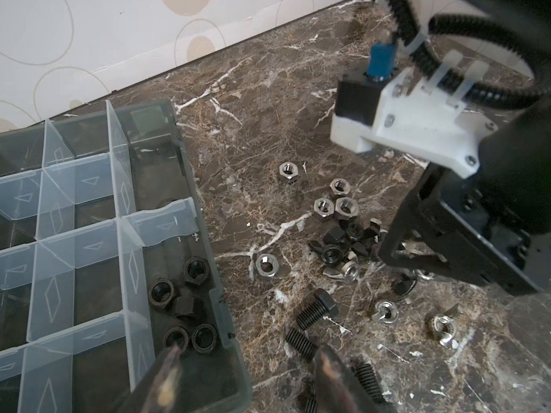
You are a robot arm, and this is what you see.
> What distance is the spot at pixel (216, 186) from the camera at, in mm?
298 mm
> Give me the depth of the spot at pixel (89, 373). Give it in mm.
189 mm
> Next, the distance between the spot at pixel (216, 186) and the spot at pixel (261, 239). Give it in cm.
8.2 cm
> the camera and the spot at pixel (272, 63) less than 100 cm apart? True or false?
true
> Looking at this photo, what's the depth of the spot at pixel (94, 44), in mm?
354 mm
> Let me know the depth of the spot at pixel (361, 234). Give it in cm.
27.7 cm
